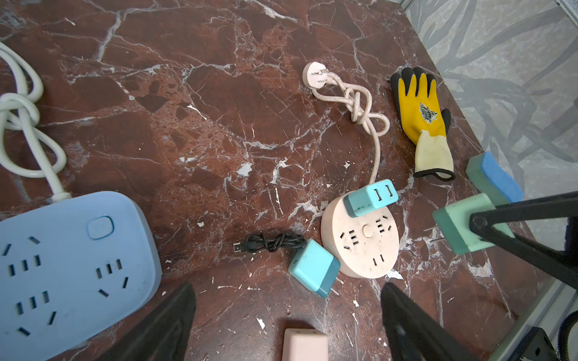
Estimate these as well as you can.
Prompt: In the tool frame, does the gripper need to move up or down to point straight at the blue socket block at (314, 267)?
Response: down

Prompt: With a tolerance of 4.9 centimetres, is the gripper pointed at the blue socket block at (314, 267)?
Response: no

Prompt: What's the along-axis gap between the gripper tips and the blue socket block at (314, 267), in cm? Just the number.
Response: 9.1

